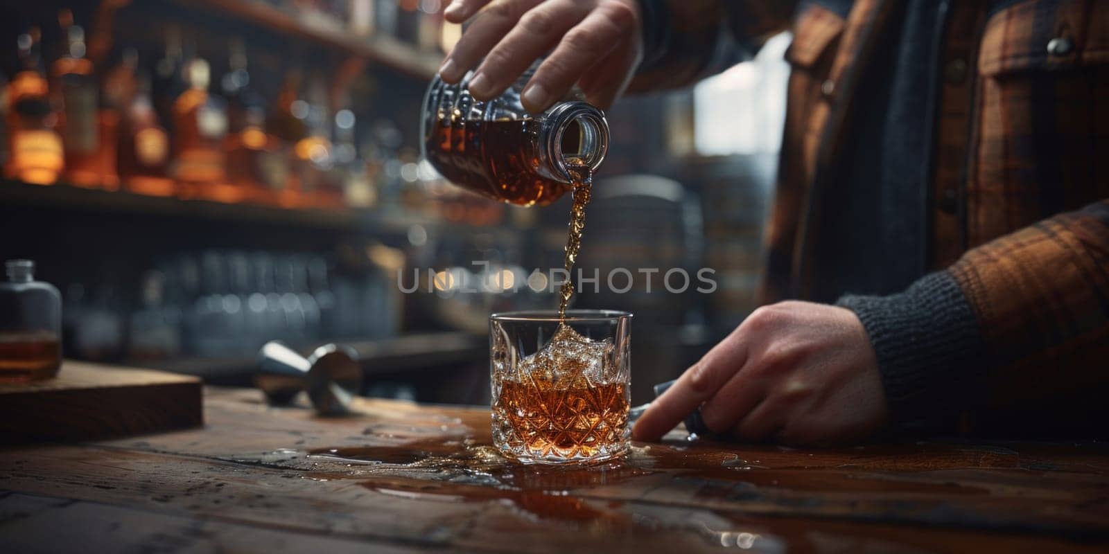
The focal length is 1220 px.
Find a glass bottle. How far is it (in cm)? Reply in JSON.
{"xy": [509, 142], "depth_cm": 89.9}
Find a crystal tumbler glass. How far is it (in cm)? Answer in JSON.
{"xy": [560, 385], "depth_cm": 81.1}
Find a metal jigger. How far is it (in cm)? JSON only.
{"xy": [310, 376], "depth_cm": 104.1}
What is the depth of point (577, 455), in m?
0.804
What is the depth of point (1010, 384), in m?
0.837
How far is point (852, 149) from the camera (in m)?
1.147
